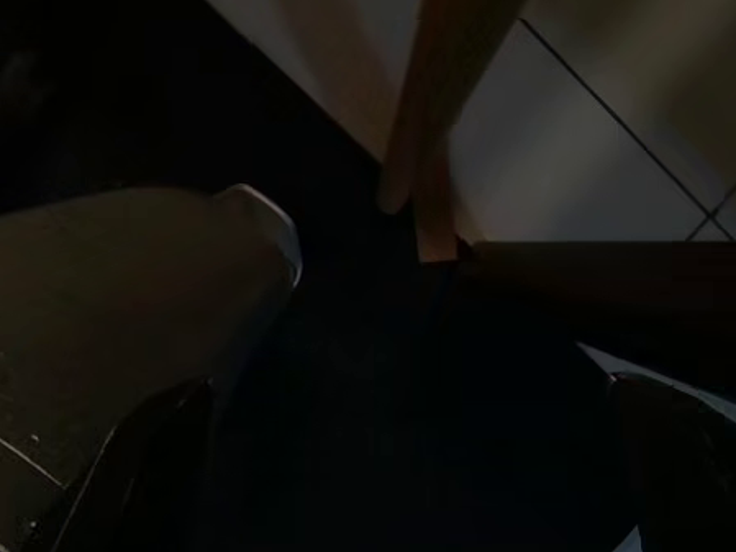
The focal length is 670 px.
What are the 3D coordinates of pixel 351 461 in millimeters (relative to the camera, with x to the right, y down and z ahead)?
(-17, 188, 659)

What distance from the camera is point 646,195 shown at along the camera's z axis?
0.678 meters

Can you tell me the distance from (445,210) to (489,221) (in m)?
0.048

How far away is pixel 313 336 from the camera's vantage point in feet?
2.130

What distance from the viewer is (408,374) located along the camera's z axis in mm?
658

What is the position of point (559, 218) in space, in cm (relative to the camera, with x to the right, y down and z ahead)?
(19.2, -5.7, 66.8)

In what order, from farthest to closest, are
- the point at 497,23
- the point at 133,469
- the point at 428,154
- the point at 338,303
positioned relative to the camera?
the point at 338,303 → the point at 428,154 → the point at 497,23 → the point at 133,469

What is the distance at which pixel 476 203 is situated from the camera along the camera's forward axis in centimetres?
65.6

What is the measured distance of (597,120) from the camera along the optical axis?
67.3 centimetres

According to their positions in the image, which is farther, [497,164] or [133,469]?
[497,164]

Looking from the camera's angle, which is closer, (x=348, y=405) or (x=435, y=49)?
(x=435, y=49)

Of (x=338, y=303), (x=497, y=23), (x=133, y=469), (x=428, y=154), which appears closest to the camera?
(x=133, y=469)

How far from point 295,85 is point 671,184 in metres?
0.391

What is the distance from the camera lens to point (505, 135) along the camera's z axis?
657mm

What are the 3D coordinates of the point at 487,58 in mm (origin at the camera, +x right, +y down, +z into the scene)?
(63, -116, 356)

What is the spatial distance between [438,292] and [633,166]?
0.779 feet

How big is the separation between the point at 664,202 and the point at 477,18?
0.452 meters

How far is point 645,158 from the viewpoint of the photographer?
2.222ft

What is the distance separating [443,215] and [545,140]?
0.130 m

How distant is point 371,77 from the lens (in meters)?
0.640

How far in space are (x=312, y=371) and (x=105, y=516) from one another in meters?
0.583

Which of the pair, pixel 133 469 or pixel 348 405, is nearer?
pixel 133 469

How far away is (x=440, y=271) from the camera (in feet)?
2.151
